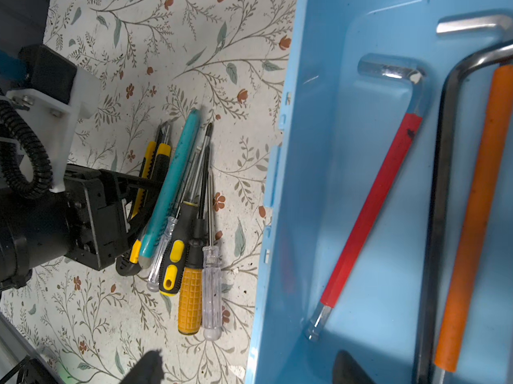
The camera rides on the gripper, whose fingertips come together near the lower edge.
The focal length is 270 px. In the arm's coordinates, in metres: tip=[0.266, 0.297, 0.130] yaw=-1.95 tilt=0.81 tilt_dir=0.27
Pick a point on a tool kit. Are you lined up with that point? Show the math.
Tool kit: pixel (335, 142)
Where the gripper would land if it went straight down: (330, 311)
Gap right in the picture ~ 0.009 m
Gap up in the picture ~ 0.111 m
Picture right, in the arm's axes = (cos(yaw), sin(yaw)) = (cos(-1.95), sin(-1.95)) = (-0.370, -0.929)
Picture up, in the arm's axes = (-sin(yaw), cos(yaw)) = (0.929, -0.370)
Move = gap right * picture right + gap up * picture up = 0.009 * (-0.370, -0.929) + 0.111 * (0.929, -0.370) = (0.100, -0.049) m
New position = tip + move = (0.266, 0.297) + (0.100, -0.049) = (0.366, 0.248) m
Length of the move = sqrt(0.100**2 + (-0.049)**2) = 0.111 m
Lined up (within 0.02 m)? 0.111 >= 0.02, so no
